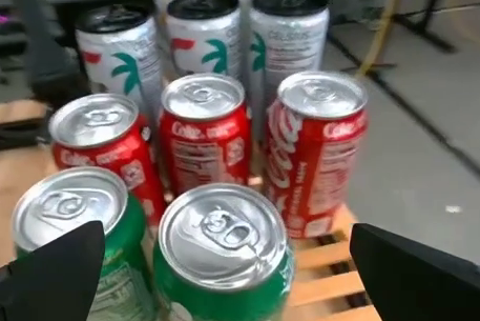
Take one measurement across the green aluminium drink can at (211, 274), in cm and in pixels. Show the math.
Physical span ≈ 5.9 cm
Endpoints: (154, 274), (293, 274)
Span in pixels = 293 - 154 = 139 px
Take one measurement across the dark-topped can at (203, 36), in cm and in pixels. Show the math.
Physical span ≈ 5.1 cm
Endpoints: (170, 37), (240, 35)
Span in pixels = √((240 - 170)² + (37 - 35)²) = 70 px
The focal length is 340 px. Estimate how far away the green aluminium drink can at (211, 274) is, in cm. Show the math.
Distance from the camera = focal length × physical span / span in pixels = 340 × 5.9 / 139 = 14.4 cm
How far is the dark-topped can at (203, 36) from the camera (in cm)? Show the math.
Distance from the camera = focal length × physical span / span in pixels = 340 × 5.1 / 70 = 24.8 cm
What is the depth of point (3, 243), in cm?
51.1
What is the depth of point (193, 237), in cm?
14.4
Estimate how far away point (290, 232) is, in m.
0.271
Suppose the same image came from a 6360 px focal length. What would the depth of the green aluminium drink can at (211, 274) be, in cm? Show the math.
Distance from the camera = focal length × physical span / span in pixels = 6360 × 5.9 / 139 = 270.0 cm
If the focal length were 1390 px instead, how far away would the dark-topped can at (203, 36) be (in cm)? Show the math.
Distance from the camera = focal length × physical span / span in pixels = 1390 × 5.1 / 70 = 101.3 cm
